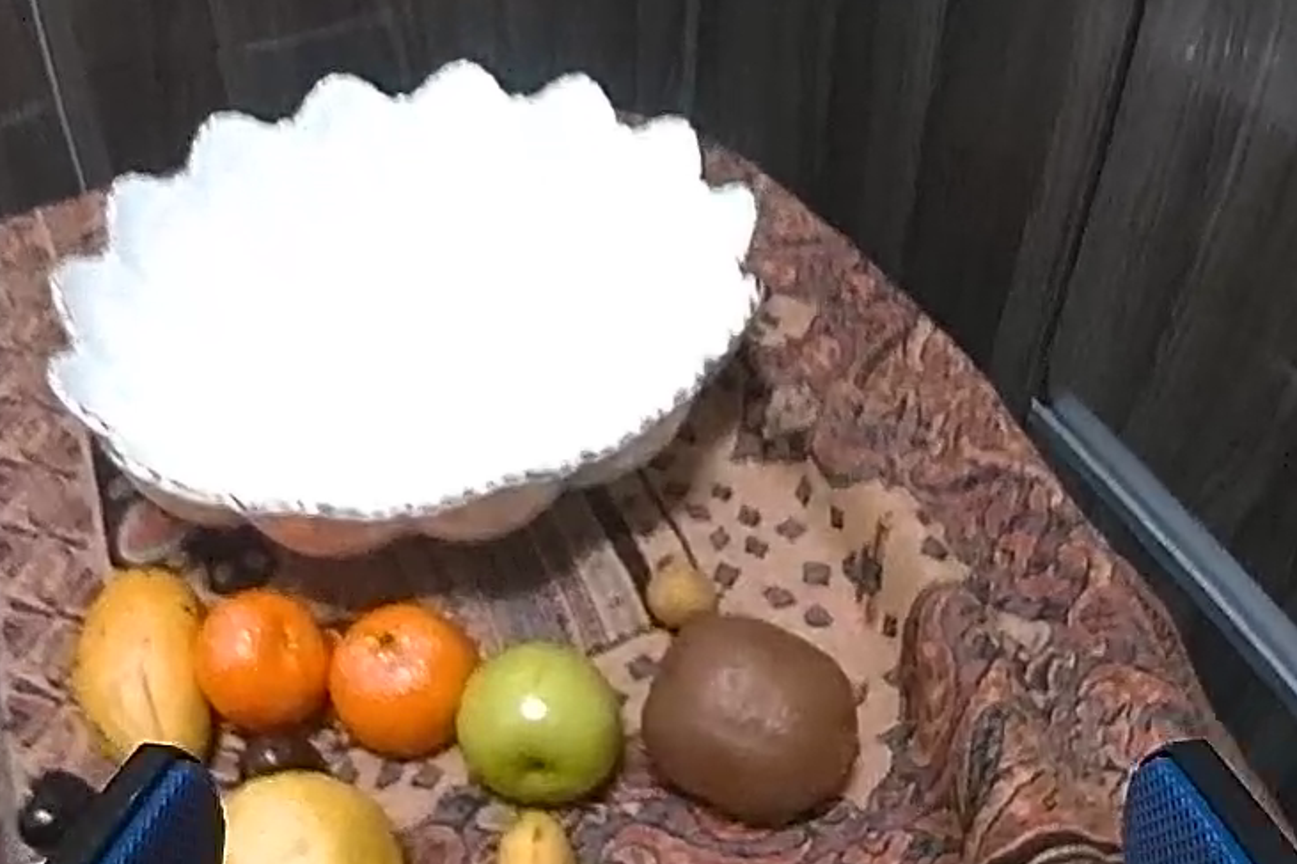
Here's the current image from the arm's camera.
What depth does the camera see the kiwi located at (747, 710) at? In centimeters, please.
29.8 centimeters
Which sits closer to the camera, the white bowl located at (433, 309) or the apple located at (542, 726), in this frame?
The apple
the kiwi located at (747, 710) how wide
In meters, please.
0.062 meters
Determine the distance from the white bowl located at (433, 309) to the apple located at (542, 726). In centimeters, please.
23.7 centimeters
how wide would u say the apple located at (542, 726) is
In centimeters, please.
4.7 centimeters
